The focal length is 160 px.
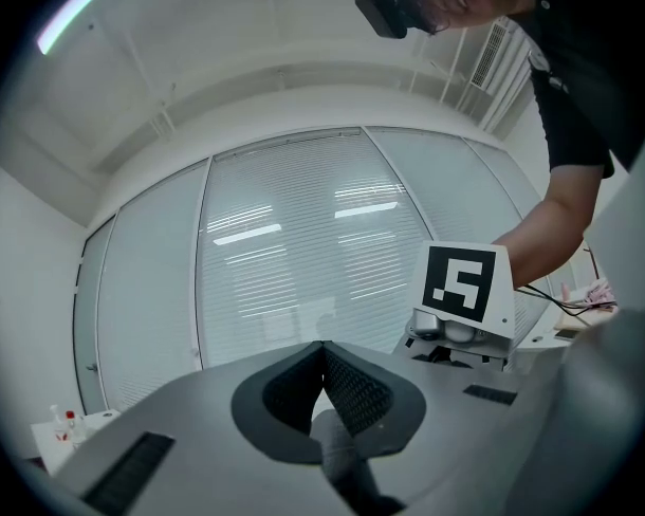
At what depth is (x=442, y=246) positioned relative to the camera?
4.45 inches

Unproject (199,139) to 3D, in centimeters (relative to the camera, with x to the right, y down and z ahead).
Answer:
(-106.7, -104.9, 100.4)

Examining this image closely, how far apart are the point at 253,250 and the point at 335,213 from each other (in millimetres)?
394

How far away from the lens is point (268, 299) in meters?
0.575

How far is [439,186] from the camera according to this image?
0.760 meters

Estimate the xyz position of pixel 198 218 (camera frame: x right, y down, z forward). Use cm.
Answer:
(-64.3, -21.1, 69.7)

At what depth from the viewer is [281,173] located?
0.802 meters

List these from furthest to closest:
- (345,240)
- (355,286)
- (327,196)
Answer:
1. (327,196)
2. (345,240)
3. (355,286)

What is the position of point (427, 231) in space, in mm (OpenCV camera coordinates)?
(486, -128, 658)

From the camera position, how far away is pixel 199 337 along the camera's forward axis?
511mm

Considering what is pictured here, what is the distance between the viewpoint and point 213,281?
0.599 metres

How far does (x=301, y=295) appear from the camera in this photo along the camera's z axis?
1.895ft

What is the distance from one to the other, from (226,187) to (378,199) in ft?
2.675

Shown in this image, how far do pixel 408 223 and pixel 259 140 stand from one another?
3.443ft

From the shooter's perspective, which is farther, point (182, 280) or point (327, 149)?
point (327, 149)

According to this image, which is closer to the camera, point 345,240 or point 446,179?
point 345,240

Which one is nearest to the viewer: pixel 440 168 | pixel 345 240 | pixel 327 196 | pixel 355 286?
pixel 355 286

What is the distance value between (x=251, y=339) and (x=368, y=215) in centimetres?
70.6

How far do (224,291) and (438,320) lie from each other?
69.2cm

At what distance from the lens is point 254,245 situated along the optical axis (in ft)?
2.144

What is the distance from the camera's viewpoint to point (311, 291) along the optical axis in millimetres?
583

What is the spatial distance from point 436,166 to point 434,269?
1130mm
